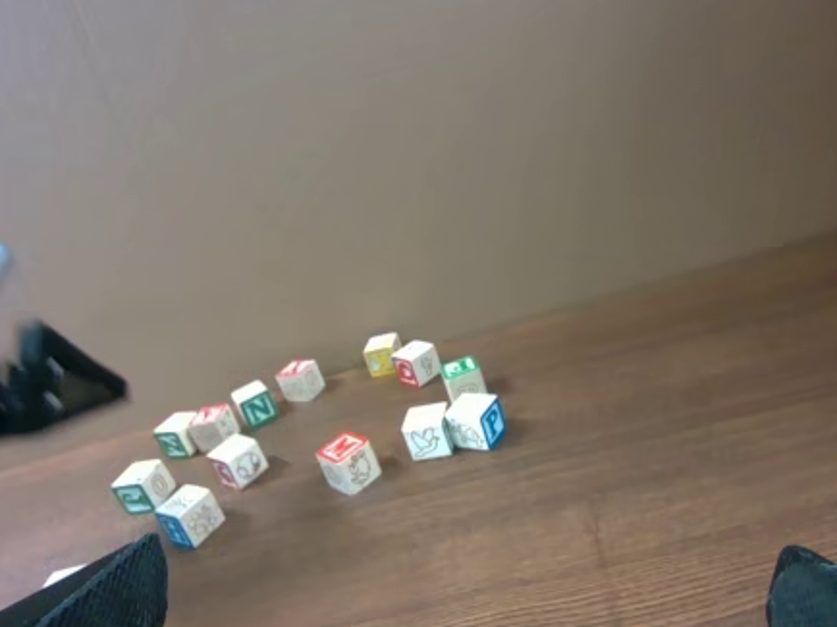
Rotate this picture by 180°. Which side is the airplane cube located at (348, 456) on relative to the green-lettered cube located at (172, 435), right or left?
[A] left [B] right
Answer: [A] left
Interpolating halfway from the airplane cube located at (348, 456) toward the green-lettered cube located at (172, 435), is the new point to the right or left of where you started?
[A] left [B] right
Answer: [A] left
